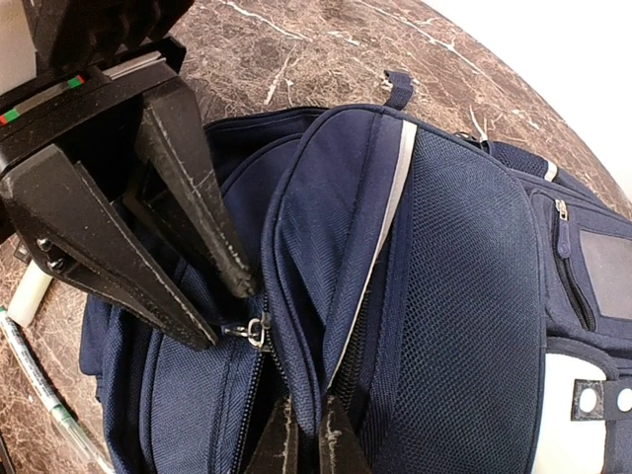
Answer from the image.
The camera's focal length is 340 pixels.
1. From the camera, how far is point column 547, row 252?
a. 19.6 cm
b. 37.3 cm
a. 19.6 cm
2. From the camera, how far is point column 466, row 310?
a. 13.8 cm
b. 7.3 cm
a. 13.8 cm
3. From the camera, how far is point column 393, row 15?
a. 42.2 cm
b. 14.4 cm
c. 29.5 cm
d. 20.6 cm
a. 42.2 cm
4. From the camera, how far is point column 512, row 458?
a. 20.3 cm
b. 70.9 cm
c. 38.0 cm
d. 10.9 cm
d. 10.9 cm
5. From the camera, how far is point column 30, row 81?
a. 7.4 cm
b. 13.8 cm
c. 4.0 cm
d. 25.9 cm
a. 7.4 cm
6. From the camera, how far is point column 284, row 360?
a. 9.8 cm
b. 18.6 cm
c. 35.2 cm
a. 9.8 cm
